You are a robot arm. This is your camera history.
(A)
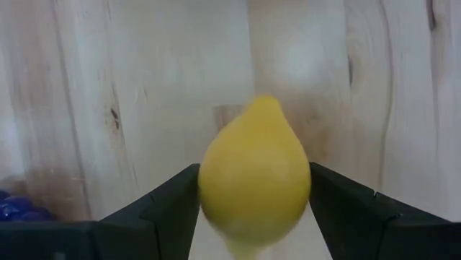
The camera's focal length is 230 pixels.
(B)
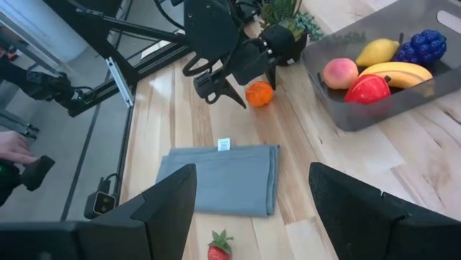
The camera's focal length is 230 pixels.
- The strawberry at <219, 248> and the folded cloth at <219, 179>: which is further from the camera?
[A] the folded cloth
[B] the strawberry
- [A] the folded cloth
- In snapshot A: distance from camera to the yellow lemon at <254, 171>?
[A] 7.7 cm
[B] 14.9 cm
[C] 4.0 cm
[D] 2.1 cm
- [A] 7.7 cm
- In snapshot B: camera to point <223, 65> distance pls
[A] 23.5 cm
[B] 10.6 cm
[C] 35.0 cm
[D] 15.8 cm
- [C] 35.0 cm
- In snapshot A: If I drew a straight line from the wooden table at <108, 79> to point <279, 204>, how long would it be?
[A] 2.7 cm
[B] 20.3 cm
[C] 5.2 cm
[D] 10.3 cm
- [D] 10.3 cm
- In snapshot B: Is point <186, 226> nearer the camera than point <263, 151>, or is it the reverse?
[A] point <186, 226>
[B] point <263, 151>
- [A] point <186, 226>
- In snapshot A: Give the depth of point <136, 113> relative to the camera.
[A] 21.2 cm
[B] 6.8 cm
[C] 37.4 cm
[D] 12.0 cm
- [D] 12.0 cm
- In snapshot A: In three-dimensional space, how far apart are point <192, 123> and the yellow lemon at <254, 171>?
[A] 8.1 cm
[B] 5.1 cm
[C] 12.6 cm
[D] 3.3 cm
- [B] 5.1 cm
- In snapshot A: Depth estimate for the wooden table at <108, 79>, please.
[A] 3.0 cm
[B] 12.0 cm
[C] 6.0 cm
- [B] 12.0 cm
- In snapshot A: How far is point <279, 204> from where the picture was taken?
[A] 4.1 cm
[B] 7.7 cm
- [B] 7.7 cm
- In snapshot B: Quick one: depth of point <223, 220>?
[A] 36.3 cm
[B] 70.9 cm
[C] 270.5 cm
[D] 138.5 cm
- [A] 36.3 cm
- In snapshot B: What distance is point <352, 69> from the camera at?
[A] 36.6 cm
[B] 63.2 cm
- [A] 36.6 cm
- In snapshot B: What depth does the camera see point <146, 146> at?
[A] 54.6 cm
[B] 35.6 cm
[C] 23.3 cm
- [A] 54.6 cm
